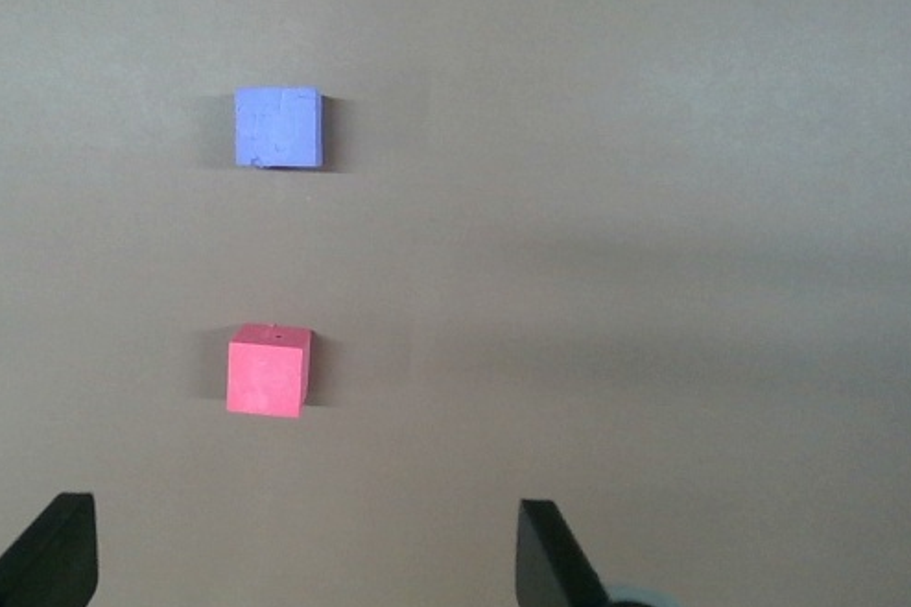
Input: Would the gripper have to move left or right to meet the red-pink cube at (266, 353)?
A. left
B. right
Output: A
Input: For alignment with the purple-blue cube at (279, 119), what lateral step should the arm take?
A. 46 mm left
B. 46 mm right
Output: A
Input: how far till the fingertips are even with the purple-blue cube at (279, 119)
A. 392 mm
B. 697 mm
Output: A
Input: Measured only along the gripper's pointing direction, how far away from the fingertips is the red-pink cube at (266, 353)?
A. 408 mm
B. 591 mm
Output: A
